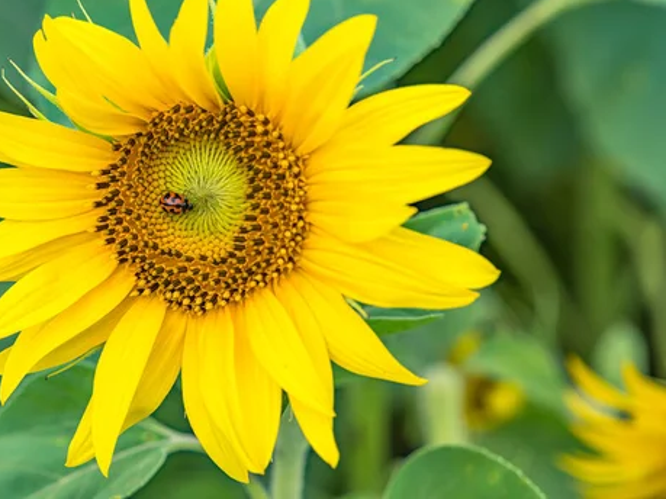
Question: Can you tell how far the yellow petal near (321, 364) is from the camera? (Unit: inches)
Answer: 14.5

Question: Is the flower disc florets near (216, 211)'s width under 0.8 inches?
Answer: No.

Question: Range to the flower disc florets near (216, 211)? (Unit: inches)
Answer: 16.0

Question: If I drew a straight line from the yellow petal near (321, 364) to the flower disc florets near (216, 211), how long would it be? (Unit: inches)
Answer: 2.1

